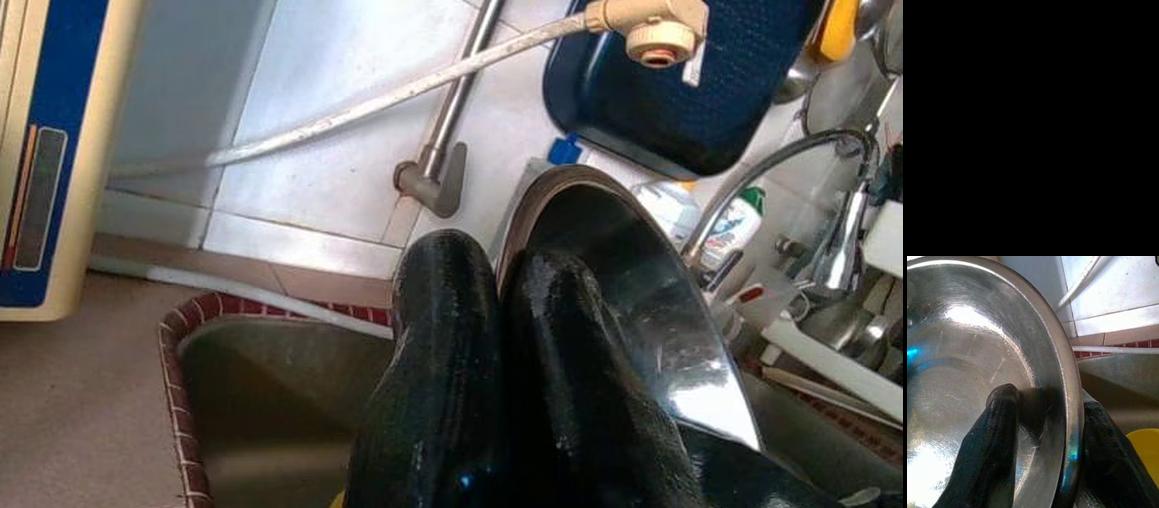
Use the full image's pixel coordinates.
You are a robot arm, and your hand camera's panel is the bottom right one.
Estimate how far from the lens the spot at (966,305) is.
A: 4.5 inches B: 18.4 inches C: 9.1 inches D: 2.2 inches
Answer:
A: 4.5 inches
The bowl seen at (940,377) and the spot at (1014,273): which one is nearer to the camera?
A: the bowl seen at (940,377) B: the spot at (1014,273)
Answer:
B: the spot at (1014,273)
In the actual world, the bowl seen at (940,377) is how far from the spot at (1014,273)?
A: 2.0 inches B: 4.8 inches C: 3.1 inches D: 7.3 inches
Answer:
C: 3.1 inches
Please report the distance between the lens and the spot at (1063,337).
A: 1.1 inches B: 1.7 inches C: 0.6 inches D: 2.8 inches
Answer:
D: 2.8 inches
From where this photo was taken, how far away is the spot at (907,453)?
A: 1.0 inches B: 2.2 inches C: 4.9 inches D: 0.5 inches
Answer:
C: 4.9 inches
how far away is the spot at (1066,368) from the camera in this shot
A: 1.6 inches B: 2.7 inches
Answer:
B: 2.7 inches
